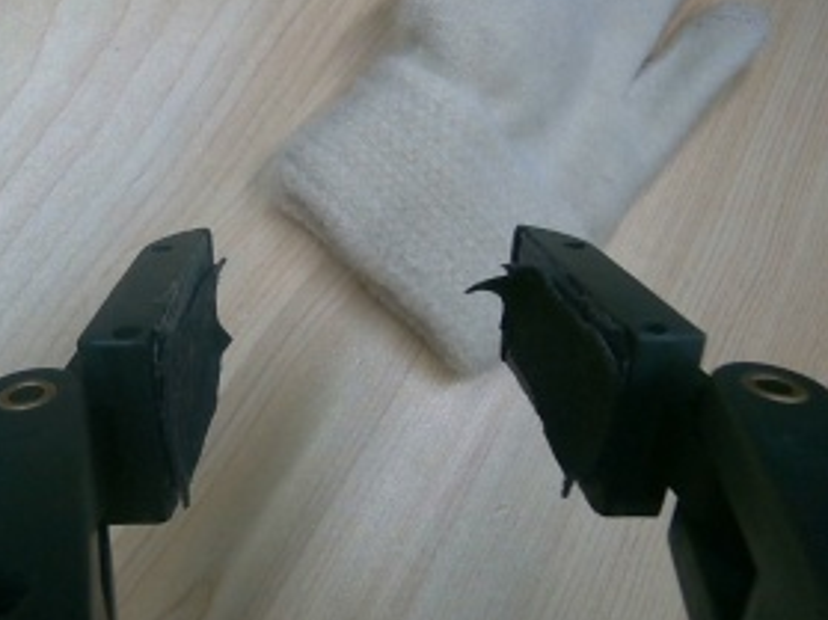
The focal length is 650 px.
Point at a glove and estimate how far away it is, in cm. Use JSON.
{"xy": [514, 120], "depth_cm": 18.3}
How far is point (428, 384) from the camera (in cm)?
16.3
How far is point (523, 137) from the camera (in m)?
0.18
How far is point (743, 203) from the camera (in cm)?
20.2
